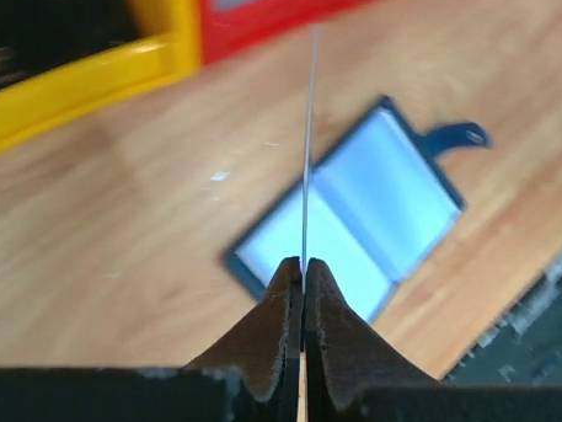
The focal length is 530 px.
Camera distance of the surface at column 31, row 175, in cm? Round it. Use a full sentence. The z-distance from the camera to the surface at column 31, row 175 is 27 centimetres.
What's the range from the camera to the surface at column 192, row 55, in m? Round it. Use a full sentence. The surface at column 192, row 55 is at a depth of 0.27 metres.
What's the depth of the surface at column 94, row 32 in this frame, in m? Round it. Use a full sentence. The estimated depth of the surface at column 94, row 32 from the camera is 0.27 metres.
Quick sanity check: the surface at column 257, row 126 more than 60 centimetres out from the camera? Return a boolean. false
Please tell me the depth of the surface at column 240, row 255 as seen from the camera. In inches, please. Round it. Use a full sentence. In this image, the depth of the surface at column 240, row 255 is roughly 12 inches.
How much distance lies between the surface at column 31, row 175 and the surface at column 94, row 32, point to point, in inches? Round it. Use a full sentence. Between the surface at column 31, row 175 and the surface at column 94, row 32, the distance is 3 inches.
